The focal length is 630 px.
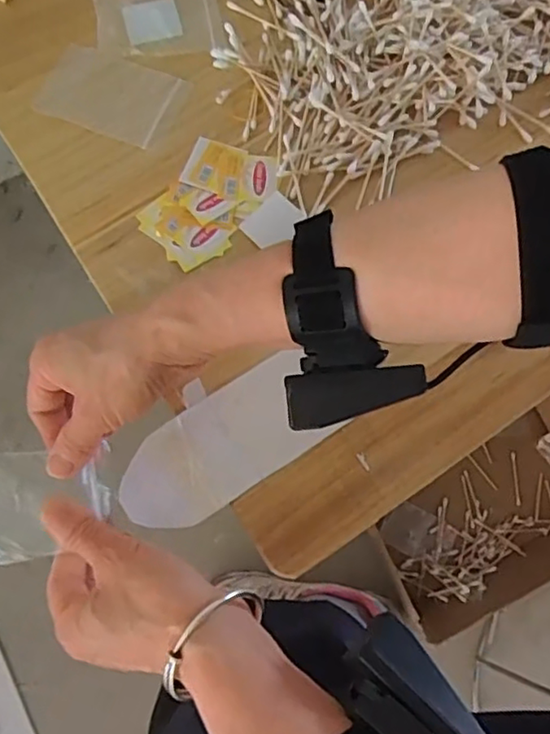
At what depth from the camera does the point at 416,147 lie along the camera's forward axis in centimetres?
45.7

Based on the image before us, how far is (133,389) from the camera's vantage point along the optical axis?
1.111 feet

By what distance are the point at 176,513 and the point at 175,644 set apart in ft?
0.321

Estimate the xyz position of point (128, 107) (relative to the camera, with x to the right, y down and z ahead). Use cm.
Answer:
(-11.2, -19.9, 47.5)

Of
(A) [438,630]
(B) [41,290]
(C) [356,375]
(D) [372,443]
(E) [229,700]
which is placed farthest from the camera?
(B) [41,290]

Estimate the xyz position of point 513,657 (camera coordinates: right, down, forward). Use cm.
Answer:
(29.9, 36.3, 80.9)

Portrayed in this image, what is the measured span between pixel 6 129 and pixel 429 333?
1.182 ft

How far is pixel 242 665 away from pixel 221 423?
0.501 feet

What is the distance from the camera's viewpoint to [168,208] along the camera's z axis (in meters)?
0.449

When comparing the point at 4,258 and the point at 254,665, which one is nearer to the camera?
the point at 254,665

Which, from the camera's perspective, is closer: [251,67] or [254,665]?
[254,665]

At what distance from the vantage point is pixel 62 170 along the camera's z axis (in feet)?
1.505

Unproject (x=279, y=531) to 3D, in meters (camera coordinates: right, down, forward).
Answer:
(0.003, 0.101, 0.395)

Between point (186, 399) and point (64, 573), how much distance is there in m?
0.124

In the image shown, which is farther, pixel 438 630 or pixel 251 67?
pixel 438 630

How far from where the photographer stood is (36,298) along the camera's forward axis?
985mm

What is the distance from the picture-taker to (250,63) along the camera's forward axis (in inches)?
18.60

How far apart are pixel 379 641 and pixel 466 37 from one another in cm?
40.9

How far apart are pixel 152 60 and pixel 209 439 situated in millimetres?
302

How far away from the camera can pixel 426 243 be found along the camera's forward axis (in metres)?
0.274

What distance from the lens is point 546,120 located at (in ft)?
1.548

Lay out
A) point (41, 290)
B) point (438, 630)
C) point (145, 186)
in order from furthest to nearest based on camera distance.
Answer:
point (41, 290), point (438, 630), point (145, 186)

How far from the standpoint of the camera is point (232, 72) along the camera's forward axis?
473 millimetres
